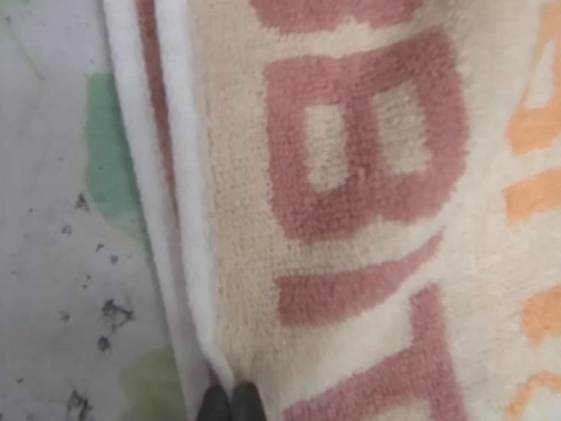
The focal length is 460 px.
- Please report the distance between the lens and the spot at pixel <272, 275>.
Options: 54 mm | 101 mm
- 101 mm
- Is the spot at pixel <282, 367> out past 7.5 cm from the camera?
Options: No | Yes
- Yes
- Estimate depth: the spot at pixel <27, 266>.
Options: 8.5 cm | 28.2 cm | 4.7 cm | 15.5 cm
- 8.5 cm
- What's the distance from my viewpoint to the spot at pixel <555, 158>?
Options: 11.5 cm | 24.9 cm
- 11.5 cm
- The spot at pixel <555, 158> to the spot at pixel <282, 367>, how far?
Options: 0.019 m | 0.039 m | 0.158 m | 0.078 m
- 0.078 m
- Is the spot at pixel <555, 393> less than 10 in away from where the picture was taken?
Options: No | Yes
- Yes
